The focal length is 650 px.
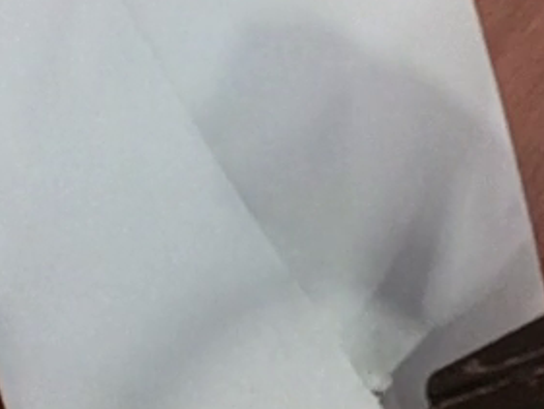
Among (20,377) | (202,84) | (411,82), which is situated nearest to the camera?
(20,377)

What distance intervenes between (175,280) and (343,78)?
4.8 cm

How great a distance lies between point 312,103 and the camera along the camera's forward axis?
111mm

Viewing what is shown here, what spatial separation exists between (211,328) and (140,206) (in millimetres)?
21

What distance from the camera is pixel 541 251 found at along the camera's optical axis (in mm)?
140

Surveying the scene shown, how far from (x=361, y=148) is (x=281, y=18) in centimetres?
2.7

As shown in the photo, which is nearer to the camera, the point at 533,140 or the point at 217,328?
the point at 217,328

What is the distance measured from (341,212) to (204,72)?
0.033 meters

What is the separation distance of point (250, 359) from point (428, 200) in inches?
1.90

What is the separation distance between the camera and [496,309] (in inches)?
5.02

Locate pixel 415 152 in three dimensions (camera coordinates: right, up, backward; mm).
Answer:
(27, 10, -122)

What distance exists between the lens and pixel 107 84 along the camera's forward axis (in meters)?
0.092

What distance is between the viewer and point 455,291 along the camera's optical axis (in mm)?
121

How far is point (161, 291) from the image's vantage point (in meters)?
0.091

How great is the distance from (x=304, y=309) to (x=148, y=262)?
0.089 ft

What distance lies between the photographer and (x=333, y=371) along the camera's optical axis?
0.341 feet

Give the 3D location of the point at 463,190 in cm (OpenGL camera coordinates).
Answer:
(3.9, 0.3, -12.8)

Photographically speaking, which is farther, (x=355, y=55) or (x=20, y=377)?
(x=355, y=55)

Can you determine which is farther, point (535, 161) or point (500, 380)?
point (535, 161)

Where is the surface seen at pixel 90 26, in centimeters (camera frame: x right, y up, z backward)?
(-2.7, 2.6, -9.1)

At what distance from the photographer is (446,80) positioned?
0.130 m

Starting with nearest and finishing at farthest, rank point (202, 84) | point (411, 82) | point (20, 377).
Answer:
1. point (20, 377)
2. point (202, 84)
3. point (411, 82)

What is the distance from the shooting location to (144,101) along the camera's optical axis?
3.71 inches
